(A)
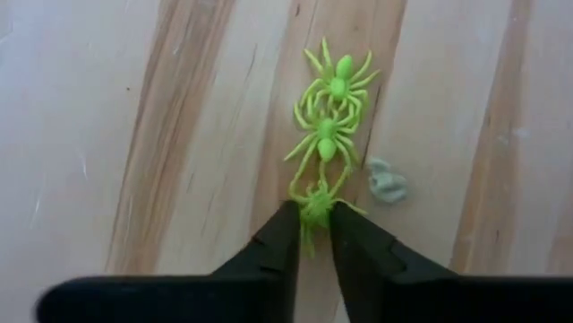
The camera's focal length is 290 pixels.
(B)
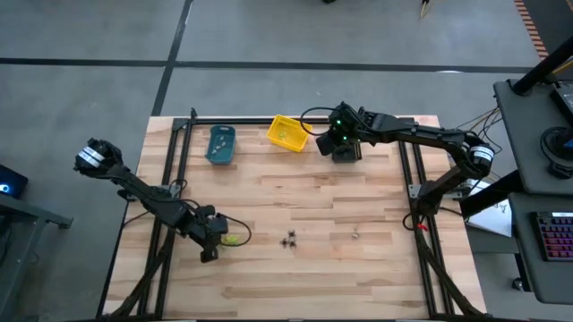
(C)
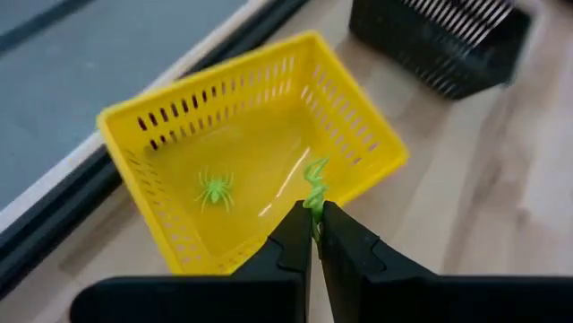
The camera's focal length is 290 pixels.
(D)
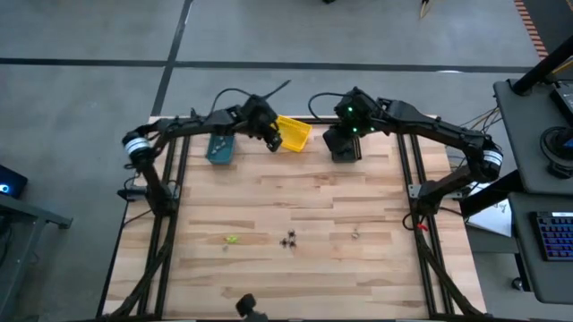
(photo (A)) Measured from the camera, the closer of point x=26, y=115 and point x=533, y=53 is point x=26, y=115.
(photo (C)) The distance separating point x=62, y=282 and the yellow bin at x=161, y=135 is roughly 10.7 cm.
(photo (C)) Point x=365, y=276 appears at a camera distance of 5.9 cm.
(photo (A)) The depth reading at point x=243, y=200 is 10.3 cm.
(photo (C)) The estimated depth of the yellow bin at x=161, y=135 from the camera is 19.6 cm.
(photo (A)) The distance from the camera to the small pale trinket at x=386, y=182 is 11.0 cm.
